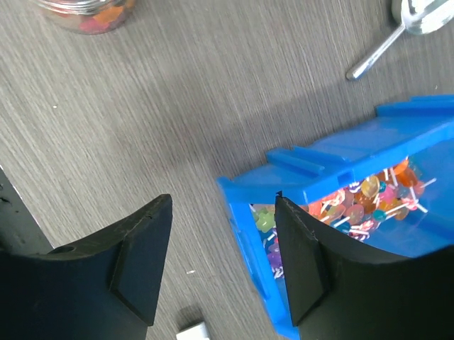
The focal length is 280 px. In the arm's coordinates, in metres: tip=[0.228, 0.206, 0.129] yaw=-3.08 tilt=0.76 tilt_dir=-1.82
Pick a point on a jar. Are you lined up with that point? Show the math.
Jar: pixel (87, 17)
Where the gripper would land if lowered straight down: (190, 169)
Offset right in the picture ≈ -0.072 m
Offset up in the picture ≈ 0.110 m
Picture right, in the arm's axes = (cos(yaw), sin(yaw)) = (cos(-3.08), sin(-3.08)) = (-0.998, -0.062)
Picture up, in the arm's axes = (-sin(yaw), cos(yaw)) = (0.062, -0.998)
Move = offset right × picture right + offset up × picture up = -0.072 × (-0.998, -0.062) + 0.110 × (0.062, -0.998) = (0.079, -0.105) m
Target = tip + move = (0.228, 0.206) + (0.079, -0.105) = (0.307, 0.101) m
Distance to move = √(0.079² + (-0.105)²) = 0.131 m
Lined up (within 0.02 m)? 0.131 ≥ 0.02, so no
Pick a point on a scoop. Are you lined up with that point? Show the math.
Scoop: pixel (420, 17)
Where the gripper would land if lowered straight down: (190, 169)
Offset right in the picture ≈ 0.212 m
Offset up in the picture ≈ 0.143 m
Picture right, in the arm's axes = (cos(yaw), sin(yaw)) = (cos(-3.08), sin(-3.08)) = (-0.998, -0.062)
Picture up, in the arm's axes = (-sin(yaw), cos(yaw)) = (0.062, -0.998)
Move = offset right × picture right + offset up × picture up = 0.212 × (-0.998, -0.062) + 0.143 × (0.062, -0.998) = (-0.203, -0.156) m
Target = tip + move = (0.228, 0.206) + (-0.203, -0.156) = (0.025, 0.050) m
Distance to move = √((-0.203)² + (-0.156)²) = 0.256 m
Lined up (within 0.02 m)? 0.256 ≥ 0.02, so no
